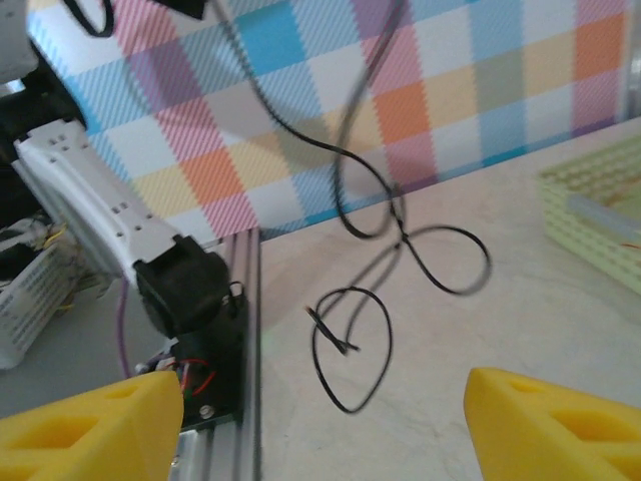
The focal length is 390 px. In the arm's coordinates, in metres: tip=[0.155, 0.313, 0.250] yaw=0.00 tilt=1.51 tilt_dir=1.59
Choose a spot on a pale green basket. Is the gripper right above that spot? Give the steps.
Pale green basket: pixel (571, 194)
Where the gripper would land: below the picture
Gap right in the picture ≈ 0.224 m
Gap up in the picture ≈ 0.300 m
Picture right, in the arm's axes = (cos(yaw), sin(yaw)) = (cos(0.00), sin(0.00)) = (1.000, 0.000)
Picture up, in the arm's axes = (-sin(yaw), cos(yaw)) = (0.000, 1.000)
Move = gap right × picture right + gap up × picture up = 0.224 × (1.000, 0.000) + 0.300 × (0.000, 1.000) = (0.224, 0.300) m
Target = tip + move = (0.155, 0.313) + (0.224, 0.300) = (0.379, 0.613) m
Length of the move = √(0.224² + 0.300²) = 0.374 m
Lined up (within 0.02 m)? 0.374 ≥ 0.02, so no
